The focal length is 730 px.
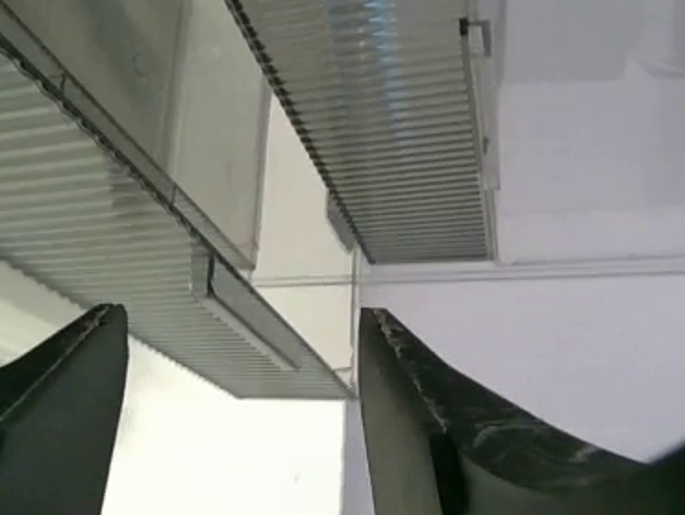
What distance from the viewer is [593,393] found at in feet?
2.487

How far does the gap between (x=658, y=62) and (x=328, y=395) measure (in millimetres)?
422

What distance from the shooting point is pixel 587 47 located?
1.823ft

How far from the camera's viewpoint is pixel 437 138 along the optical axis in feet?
0.664

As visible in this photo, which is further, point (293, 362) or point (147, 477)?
point (147, 477)

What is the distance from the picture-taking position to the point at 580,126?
0.647m

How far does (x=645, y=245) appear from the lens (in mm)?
807

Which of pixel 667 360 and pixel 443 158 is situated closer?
pixel 443 158

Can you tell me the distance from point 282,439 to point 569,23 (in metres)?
0.366

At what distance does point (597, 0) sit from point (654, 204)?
1.019 feet

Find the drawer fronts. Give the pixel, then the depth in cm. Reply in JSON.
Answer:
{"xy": [245, 326], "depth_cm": 18.3}

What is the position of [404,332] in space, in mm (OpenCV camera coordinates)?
(11, 13, 128)

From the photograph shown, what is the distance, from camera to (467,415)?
0.296 feet

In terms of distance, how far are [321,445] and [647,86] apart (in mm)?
401

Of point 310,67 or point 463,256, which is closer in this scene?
point 310,67

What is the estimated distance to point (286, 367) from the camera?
0.240 meters

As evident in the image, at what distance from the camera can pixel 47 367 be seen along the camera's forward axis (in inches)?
4.04

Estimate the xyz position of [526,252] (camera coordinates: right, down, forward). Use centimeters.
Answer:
(20.3, -0.6, 83.2)
